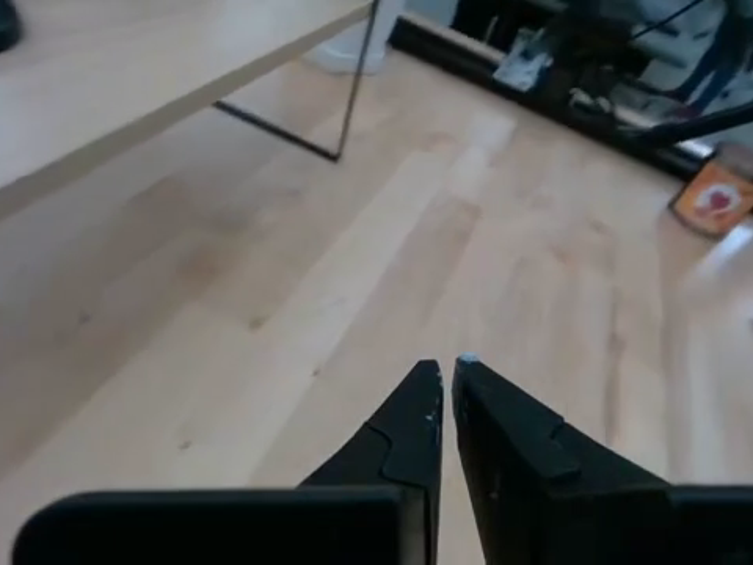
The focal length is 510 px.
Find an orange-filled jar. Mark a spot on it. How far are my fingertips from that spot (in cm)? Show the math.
Where the fingertips would meet: at (443, 376), depth ≈ 11.0 cm
Orange-filled jar: at (714, 203), depth ≈ 57.2 cm
Forward = object depth - fingertip depth = 57.2 - 11.0 = 46.2 cm
Right of the fingertips ≈ 35.1 cm
Down from the fingertips ≈ -11.5 cm
Total distance = √(forward² + right² + down²) = √(46.2² + 35.1² + (-11.5)²) = 59.1 cm
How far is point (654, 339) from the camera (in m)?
0.436
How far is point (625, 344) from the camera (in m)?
0.421
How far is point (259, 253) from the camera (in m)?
0.374
